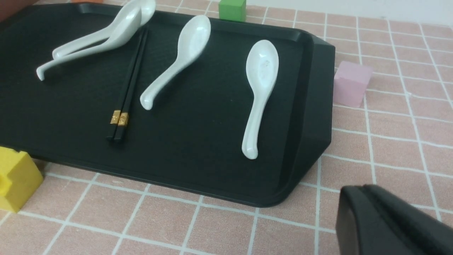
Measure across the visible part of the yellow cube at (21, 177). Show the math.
Real size: about 4.6 cm
Opposite edges: (21, 151), (21, 207)
Apparent size = 207 - 151 = 56 px
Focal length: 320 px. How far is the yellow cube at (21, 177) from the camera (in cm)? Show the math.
Distance = focal length * real size / apparent size = 320 * 4.6 / 56 = 26.3 cm
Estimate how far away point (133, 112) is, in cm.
34.4
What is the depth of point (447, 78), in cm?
40.1
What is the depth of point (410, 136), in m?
0.33
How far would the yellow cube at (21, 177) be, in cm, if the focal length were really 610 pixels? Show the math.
Distance = focal length * real size / apparent size = 610 * 4.6 / 56 = 50.1 cm
